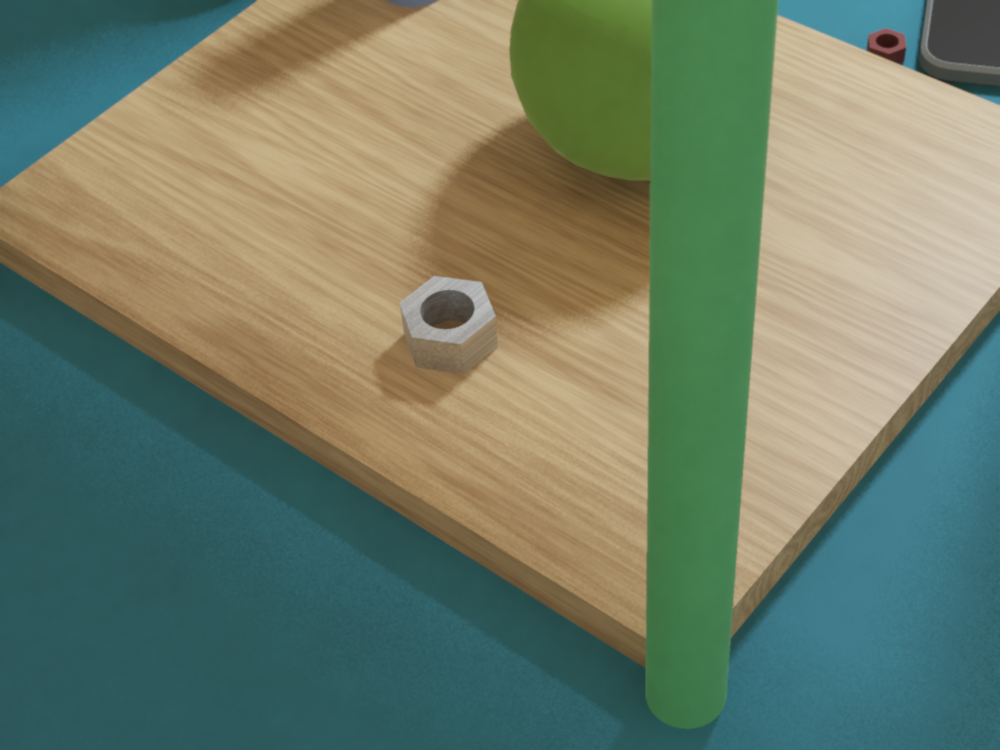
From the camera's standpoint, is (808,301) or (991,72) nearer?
(808,301)

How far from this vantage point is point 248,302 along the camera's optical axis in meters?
0.546

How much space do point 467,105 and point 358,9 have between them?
0.071 m

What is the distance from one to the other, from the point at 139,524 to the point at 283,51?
7.95 inches

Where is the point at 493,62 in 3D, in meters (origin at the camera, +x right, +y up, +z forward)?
(-0.002, 0.110, 0.618)

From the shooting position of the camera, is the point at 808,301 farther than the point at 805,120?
No

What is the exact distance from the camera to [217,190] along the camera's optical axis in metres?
0.582

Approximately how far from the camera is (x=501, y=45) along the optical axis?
24.57 inches

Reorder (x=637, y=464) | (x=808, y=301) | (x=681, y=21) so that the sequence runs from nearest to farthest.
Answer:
(x=681, y=21) < (x=637, y=464) < (x=808, y=301)

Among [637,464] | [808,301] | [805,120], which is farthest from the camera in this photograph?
[805,120]

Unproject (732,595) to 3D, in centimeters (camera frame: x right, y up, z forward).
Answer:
(5.6, -5.3, 42.1)

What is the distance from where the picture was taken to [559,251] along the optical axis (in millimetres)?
553

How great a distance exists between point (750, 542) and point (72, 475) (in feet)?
0.663

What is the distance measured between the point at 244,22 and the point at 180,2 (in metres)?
0.048

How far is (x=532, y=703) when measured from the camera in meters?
0.462

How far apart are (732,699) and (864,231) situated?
16.8 centimetres

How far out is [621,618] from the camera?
1.513 feet

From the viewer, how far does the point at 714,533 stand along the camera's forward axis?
39.2 centimetres

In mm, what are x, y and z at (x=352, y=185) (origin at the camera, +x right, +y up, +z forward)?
(-49, 63, 580)

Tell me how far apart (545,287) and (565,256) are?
15 mm

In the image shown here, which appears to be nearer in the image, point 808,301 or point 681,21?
point 681,21

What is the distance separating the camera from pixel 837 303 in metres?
0.532

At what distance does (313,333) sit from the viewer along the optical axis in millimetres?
536
